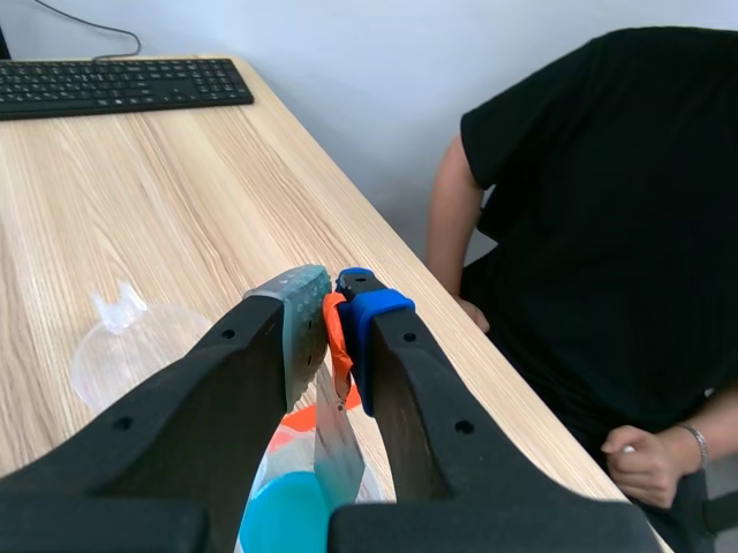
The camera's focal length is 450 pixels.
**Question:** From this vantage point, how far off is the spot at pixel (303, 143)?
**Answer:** Around 27 inches.

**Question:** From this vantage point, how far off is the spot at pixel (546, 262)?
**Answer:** Around 25 inches.

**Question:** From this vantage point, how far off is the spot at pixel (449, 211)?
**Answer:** Around 29 inches.

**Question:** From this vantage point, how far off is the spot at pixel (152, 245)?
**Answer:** Around 19 inches.

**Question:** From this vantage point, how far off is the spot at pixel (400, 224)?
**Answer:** Around 40 inches.

